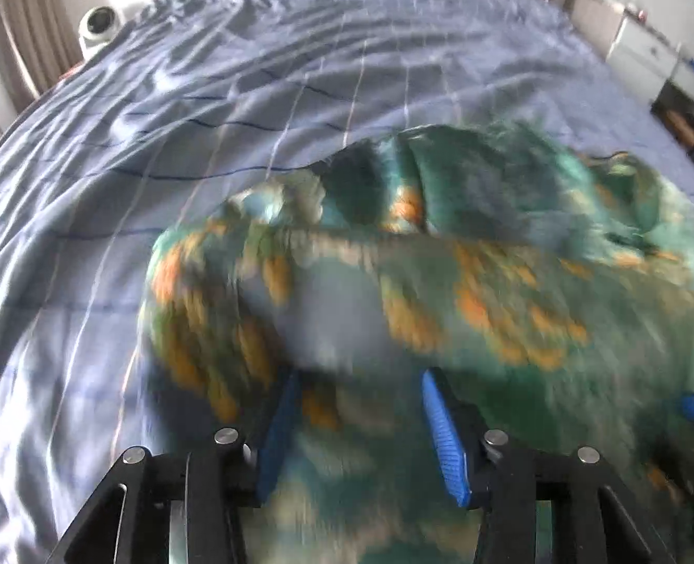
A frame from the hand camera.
Estimate the camera's range to pixel (310, 361). (Unit: metres) 0.111 meters
Work out how far pixel (262, 291) is from the camera's viewpoint. (Unit: metres) 0.117 meters
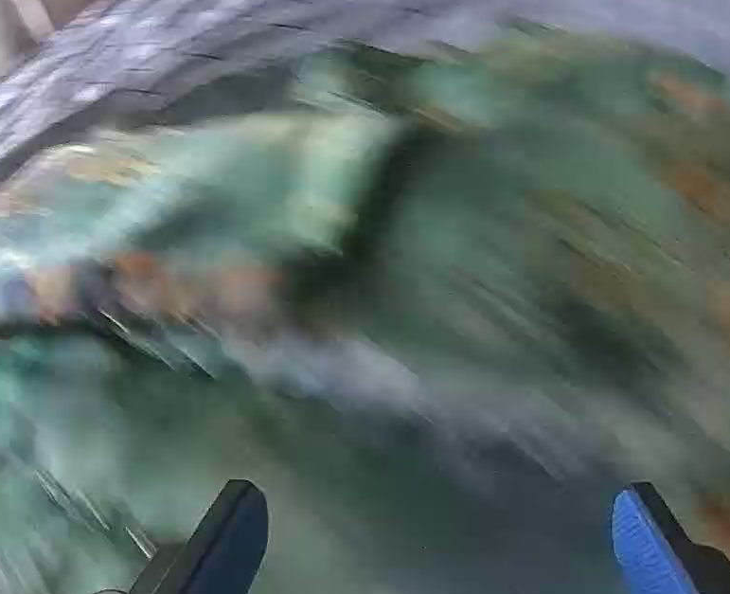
Estimate the camera's range to pixel (575, 275). (Unit: metres) 0.219 meters
Work out how far pixel (221, 483) is from the camera's viewpoint. (Unit: metres) 0.202 meters
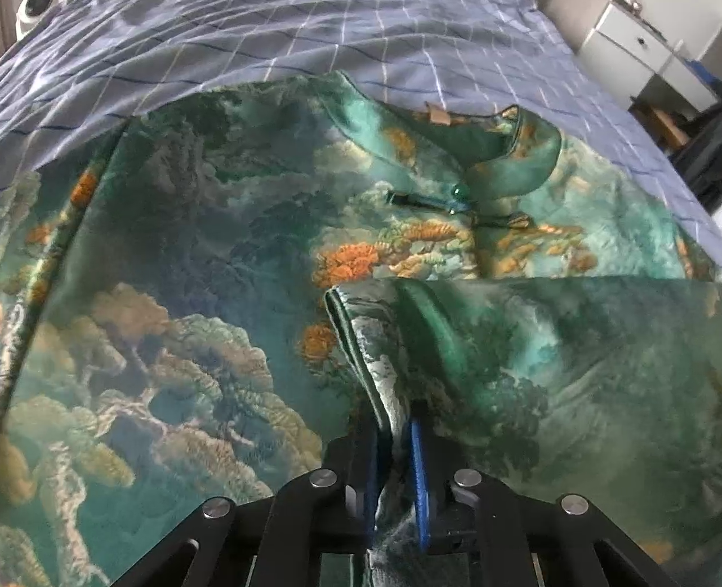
Estimate the camera's range to pixel (443, 428). (Unit: metres) 0.112 meters
Work out how far pixel (446, 133) is from the camera's viewpoint. (Unit: metres) 0.210 meters
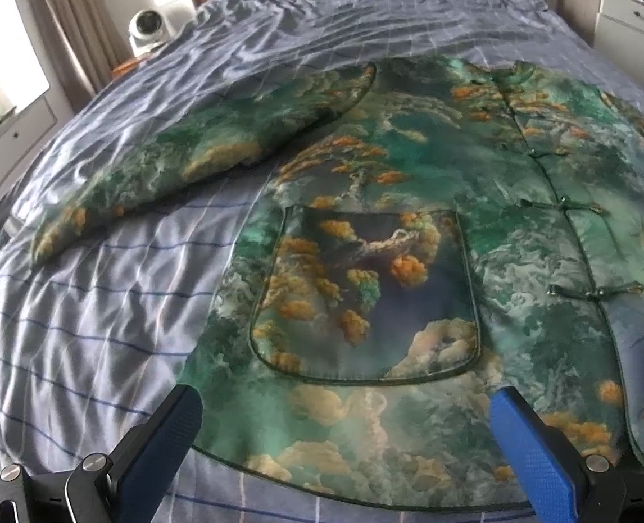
Estimate the camera's range to pixel (320, 190). (Unit: metres) 0.303 meters
Work out how far pixel (361, 18) is from the camera's viewpoint. (Unit: metres) 0.913 meters
